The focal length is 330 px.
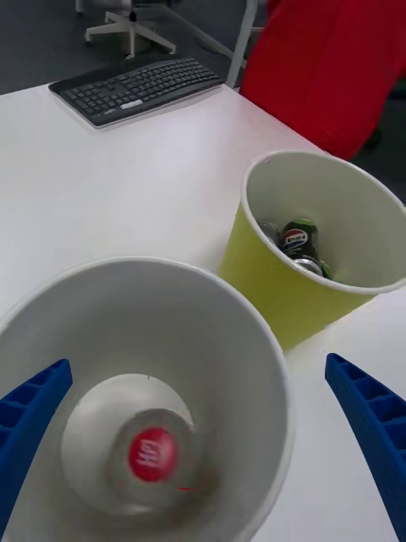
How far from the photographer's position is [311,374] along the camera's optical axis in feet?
1.602

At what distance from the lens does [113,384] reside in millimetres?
388

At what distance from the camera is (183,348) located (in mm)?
338

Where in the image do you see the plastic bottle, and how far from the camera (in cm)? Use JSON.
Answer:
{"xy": [154, 452], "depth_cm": 34.3}

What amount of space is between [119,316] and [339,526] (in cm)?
36.0

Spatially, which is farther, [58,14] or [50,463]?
[58,14]

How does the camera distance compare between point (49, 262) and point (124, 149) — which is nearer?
point (49, 262)

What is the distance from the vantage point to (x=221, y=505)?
0.245 meters

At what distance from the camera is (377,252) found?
15.76 inches

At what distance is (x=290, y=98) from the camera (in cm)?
81.8

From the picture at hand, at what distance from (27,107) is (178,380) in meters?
0.652

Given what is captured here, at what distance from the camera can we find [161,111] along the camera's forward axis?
0.777m

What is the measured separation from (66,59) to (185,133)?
2198 mm

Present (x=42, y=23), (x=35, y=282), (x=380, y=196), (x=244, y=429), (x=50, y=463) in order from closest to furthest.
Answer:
(x=244, y=429) < (x=50, y=463) < (x=380, y=196) < (x=35, y=282) < (x=42, y=23)

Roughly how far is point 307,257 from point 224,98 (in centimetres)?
63.2

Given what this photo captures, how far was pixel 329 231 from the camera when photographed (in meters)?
0.468

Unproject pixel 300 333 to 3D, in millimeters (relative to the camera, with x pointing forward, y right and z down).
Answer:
(405, 121, 74)

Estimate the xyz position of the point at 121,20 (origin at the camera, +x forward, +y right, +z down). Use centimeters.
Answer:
(257.4, -63.0, -197.0)
